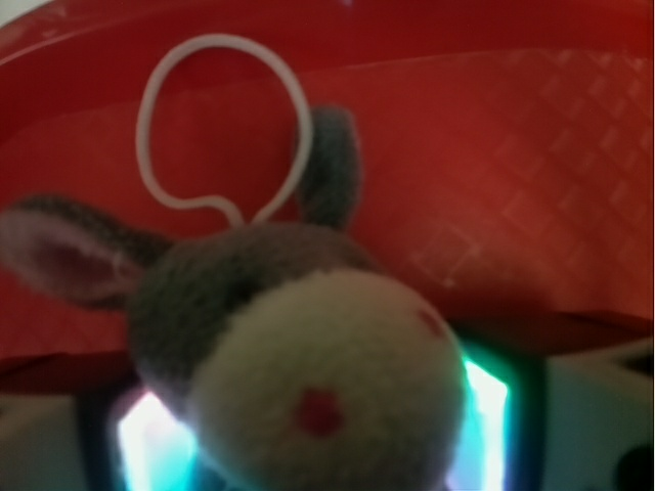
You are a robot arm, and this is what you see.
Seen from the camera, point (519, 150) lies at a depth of 5.8cm.
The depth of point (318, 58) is 6.1cm.
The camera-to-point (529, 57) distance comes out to 5.8cm.
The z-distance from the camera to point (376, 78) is 6.0cm.
